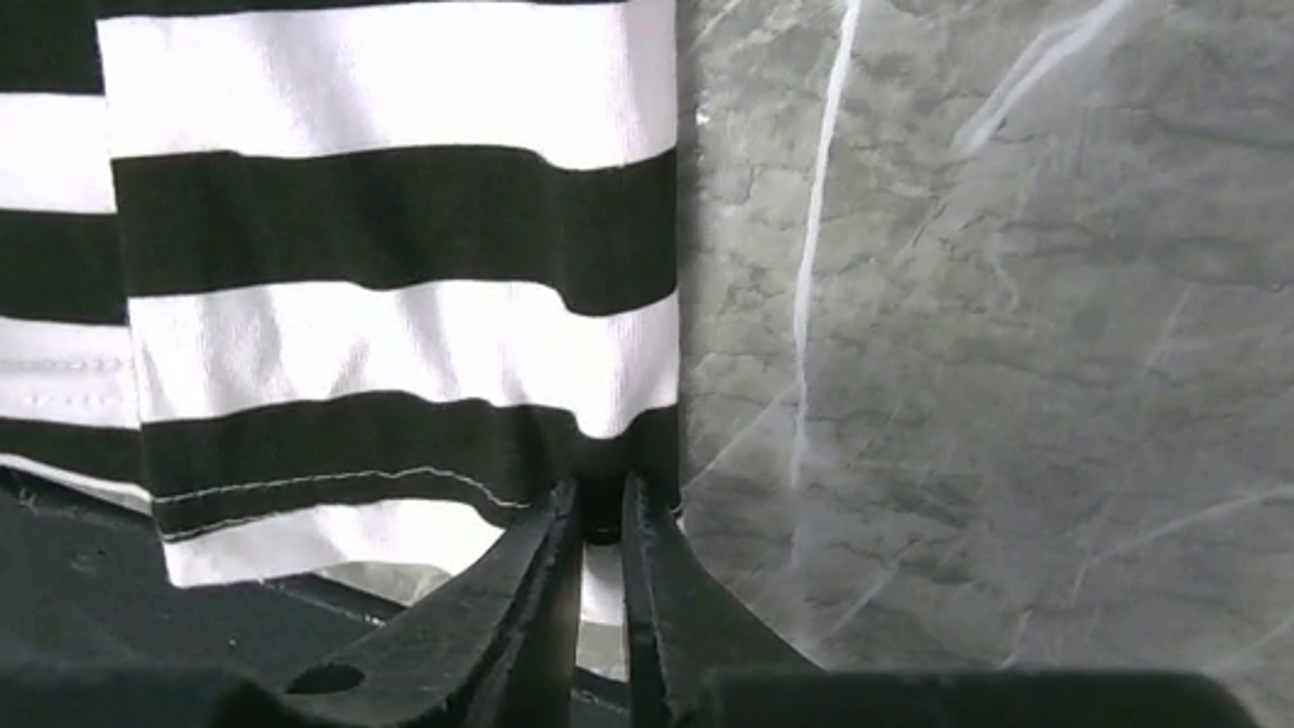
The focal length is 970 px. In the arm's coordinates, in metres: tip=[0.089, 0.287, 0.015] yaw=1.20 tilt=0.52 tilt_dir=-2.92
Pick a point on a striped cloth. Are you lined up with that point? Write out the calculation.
Striped cloth: at (253, 121)
Going straight down, the gripper lands at: (599, 507)
Offset right in the picture ≈ -0.049 m
Offset up in the picture ≈ 0.056 m
Picture right, in the arm's axes = (cos(yaw), sin(yaw)) = (cos(1.20), sin(1.20)) = (0.362, 0.932)
Picture up, in the arm's axes = (-sin(yaw), cos(yaw)) = (-0.932, 0.362)
Move = offset right * picture right + offset up * picture up = -0.049 * (0.362, 0.932) + 0.056 * (-0.932, 0.362) = (-0.070, -0.025) m
Target = tip + move = (0.089, 0.287) + (-0.070, -0.025) = (0.019, 0.262) m
Distance to move = sqrt((-0.070)^2 + (-0.025)^2) = 0.074 m
Lined up (within 0.02 m)? 0.074 >= 0.02, so no
